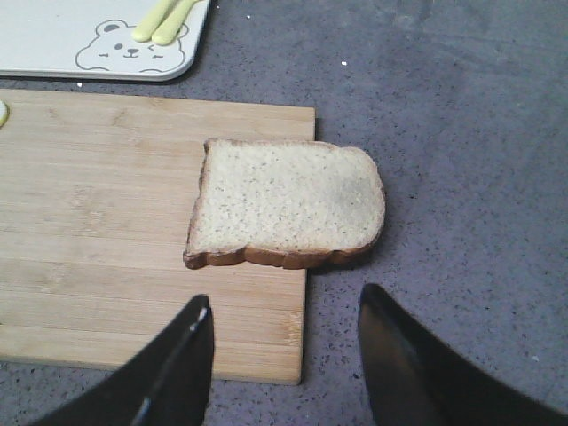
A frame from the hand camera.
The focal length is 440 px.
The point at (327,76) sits 18 in from the camera.
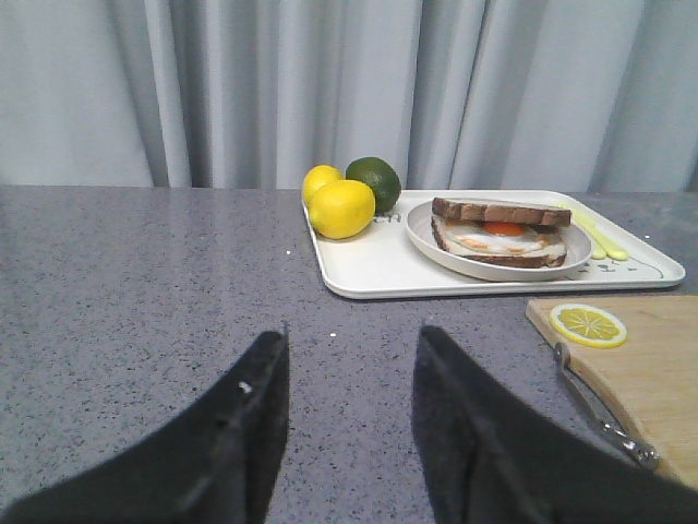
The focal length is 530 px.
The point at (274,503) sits 11 in from the camera.
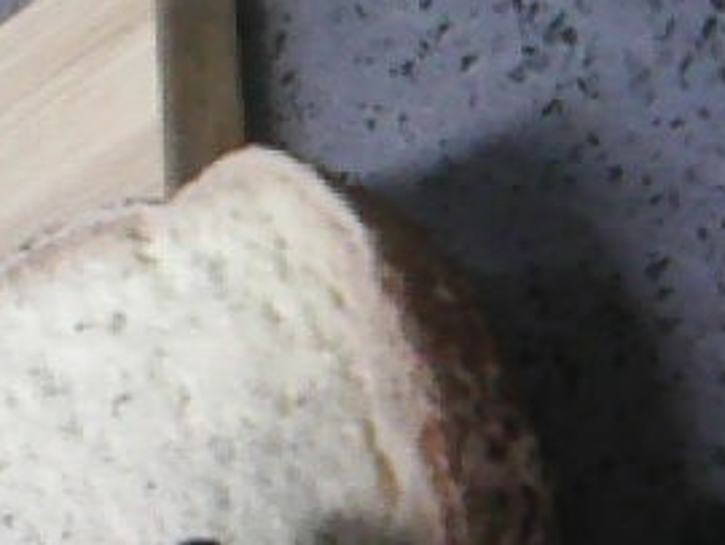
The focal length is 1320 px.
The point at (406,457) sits 5 in from the camera.
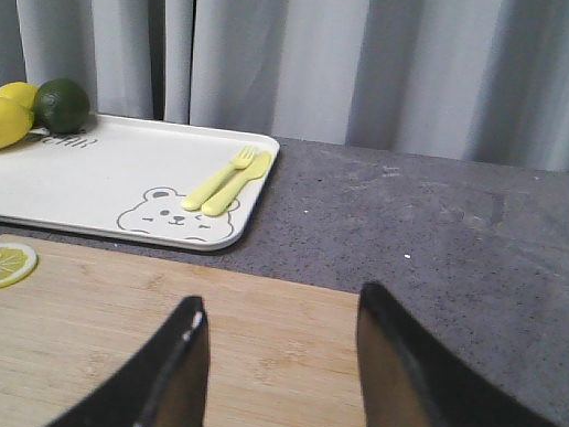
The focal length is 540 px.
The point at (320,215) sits 23 in from the camera.
